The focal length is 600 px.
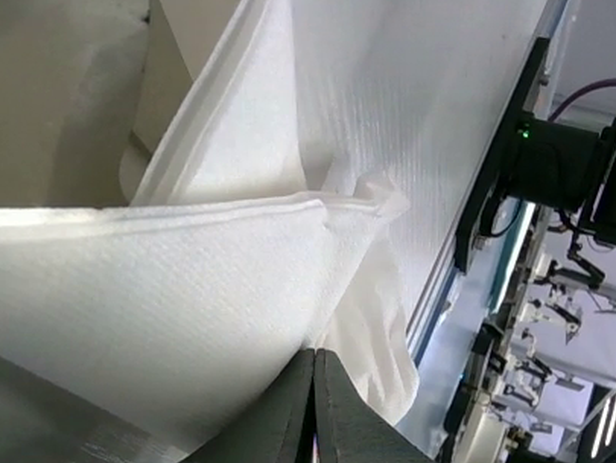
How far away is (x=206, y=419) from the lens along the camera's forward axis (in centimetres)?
10.9

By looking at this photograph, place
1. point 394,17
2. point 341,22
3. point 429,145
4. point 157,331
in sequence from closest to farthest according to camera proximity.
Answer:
1. point 157,331
2. point 341,22
3. point 394,17
4. point 429,145

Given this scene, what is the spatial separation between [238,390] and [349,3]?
0.338ft

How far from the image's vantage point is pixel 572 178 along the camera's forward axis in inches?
17.77

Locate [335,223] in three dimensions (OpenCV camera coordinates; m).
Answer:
(0.005, -0.002, 0.133)

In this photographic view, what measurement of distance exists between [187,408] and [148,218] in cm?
4.1

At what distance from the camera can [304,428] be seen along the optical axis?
0.318 feet

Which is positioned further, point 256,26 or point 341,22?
point 341,22

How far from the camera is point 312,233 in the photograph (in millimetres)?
120

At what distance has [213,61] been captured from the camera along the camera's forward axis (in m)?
0.088

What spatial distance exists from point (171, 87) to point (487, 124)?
1.161 feet

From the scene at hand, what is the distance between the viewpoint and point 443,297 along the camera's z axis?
45.2 cm

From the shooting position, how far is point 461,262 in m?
0.467

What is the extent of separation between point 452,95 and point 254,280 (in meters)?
0.223

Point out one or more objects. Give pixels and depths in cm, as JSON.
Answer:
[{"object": "thin white paper napkin", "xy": [133, 302], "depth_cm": 8.2}]

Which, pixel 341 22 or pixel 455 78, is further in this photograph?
pixel 455 78

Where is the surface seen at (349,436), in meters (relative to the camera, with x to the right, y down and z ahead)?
(0.006, 0.031, 0.088)

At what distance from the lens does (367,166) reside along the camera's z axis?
0.699ft
